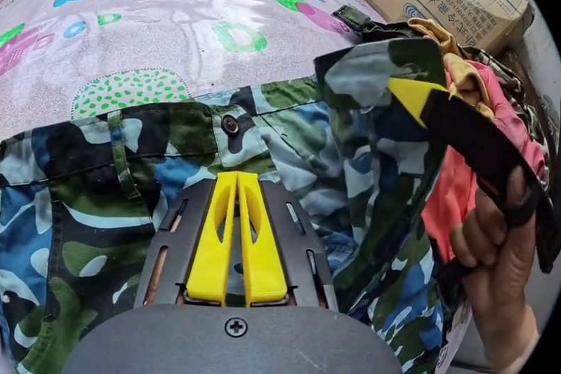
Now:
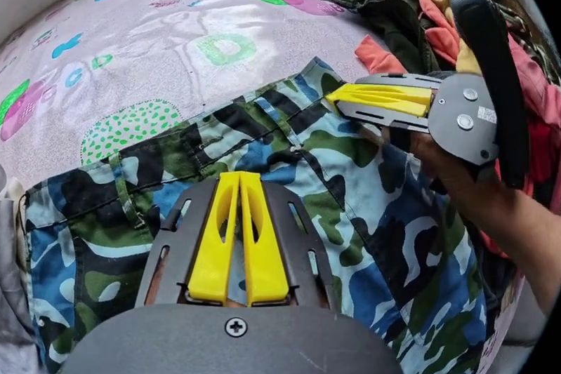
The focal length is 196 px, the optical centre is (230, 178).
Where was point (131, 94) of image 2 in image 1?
[137, 58]
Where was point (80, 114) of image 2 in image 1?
[76, 67]
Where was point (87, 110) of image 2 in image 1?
[85, 65]
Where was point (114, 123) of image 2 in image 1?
[115, 83]
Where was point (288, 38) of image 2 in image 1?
[297, 43]
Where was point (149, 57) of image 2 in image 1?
[161, 27]
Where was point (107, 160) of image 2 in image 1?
[105, 117]
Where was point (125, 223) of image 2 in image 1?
[117, 192]
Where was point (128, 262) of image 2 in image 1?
[118, 235]
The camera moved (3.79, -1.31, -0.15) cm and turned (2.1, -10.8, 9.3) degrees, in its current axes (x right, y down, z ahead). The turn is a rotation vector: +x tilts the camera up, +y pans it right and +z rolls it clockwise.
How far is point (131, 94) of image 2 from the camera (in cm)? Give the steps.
Same point in image 1: (137, 58)
Lens distortion: too large to triangulate
Depth by eye ≈ 25.4 cm
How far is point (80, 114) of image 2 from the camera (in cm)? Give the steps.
Same point in image 1: (76, 67)
Lens distortion: too large to triangulate
Depth by eye ≈ 24.4 cm
